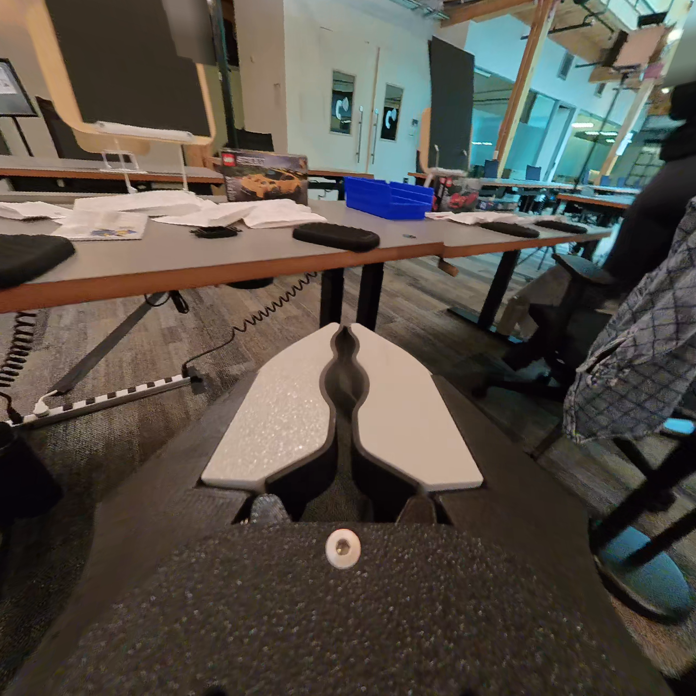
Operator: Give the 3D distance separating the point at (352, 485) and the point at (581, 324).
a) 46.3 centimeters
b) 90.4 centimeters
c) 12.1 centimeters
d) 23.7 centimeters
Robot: b)
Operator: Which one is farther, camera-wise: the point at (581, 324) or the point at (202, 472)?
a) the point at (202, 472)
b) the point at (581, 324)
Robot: b)
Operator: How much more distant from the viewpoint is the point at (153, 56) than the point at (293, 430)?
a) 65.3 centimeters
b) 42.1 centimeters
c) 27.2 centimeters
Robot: a)
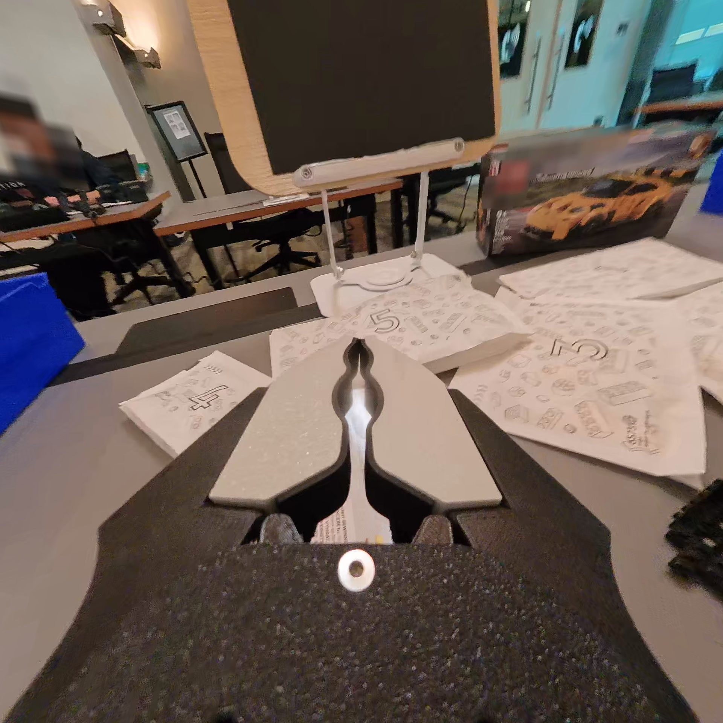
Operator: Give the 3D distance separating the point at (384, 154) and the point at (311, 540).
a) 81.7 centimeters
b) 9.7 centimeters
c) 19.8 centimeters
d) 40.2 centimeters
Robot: d)
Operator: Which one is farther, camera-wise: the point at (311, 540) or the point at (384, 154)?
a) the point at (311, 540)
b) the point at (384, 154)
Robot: b)
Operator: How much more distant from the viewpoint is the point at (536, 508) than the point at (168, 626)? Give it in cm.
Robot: 2.0 centimeters
